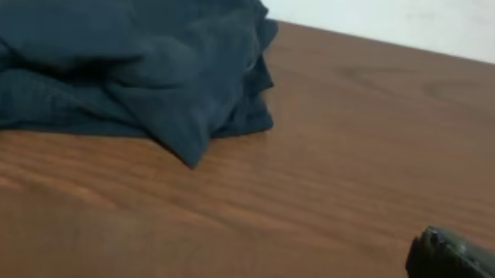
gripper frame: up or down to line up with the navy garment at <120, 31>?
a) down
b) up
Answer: a
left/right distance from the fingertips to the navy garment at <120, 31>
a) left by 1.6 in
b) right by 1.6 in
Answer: a
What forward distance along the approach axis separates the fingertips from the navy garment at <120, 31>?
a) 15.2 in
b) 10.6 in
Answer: b
